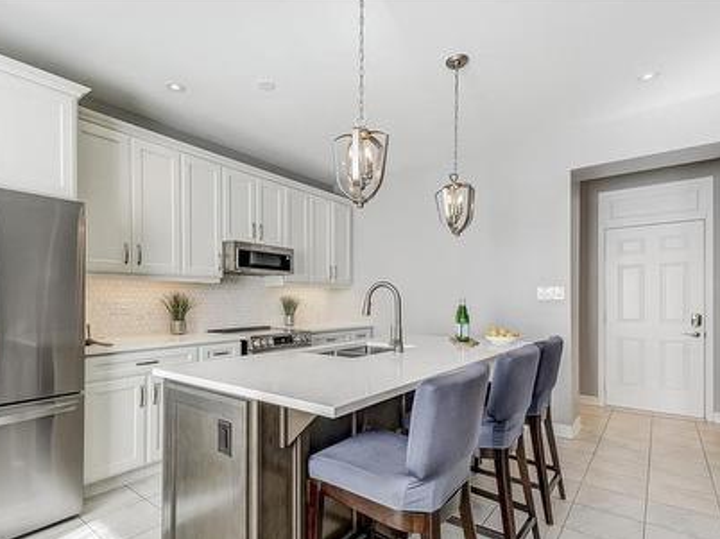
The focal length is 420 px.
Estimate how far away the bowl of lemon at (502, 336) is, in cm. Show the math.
Edge pixels: (484, 336), (520, 336)
Actual size ≈ 25.0 cm
Apparent size = 520 − 484 = 36 px
Distance = focal length × actual size / apparent size = 420 × 25.0 / 36 = 291.7 cm
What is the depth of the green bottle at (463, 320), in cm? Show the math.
Edge pixels: (461, 299), (462, 341)
Actual size ≈ 29.2 cm
Apparent size = √((462 − 461)² + (341 − 299)²) = 42 px
Distance = focal length × actual size / apparent size = 420 × 29.2 / 42 = 292.0 cm
